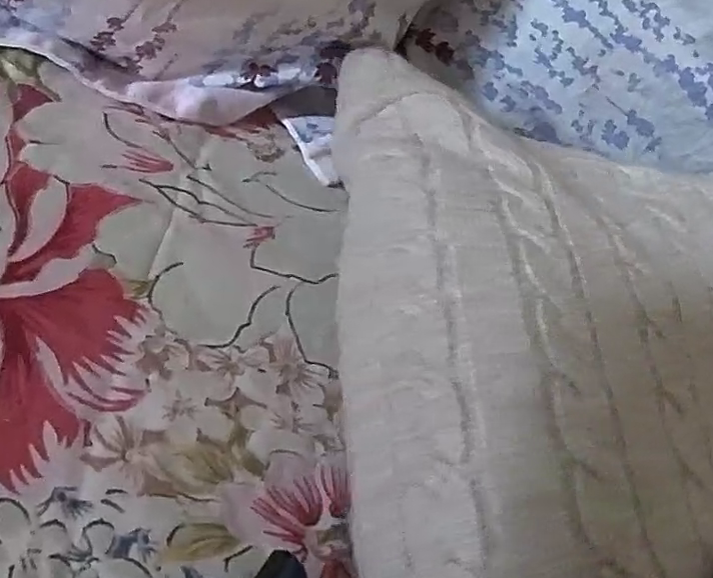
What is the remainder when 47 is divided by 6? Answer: The remainder is 5.
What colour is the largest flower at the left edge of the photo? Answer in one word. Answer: Red
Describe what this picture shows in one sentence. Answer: A cream cable-knit item lies on a floral-patterned fabric, with other fabrics in leafy prints along the top.
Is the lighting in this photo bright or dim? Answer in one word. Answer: Dim
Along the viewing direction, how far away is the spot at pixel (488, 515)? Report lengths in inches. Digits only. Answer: 4.0
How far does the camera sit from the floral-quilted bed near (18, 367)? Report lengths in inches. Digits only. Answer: 4.6
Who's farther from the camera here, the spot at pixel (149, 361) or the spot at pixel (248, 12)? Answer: spot at pixel (248, 12)
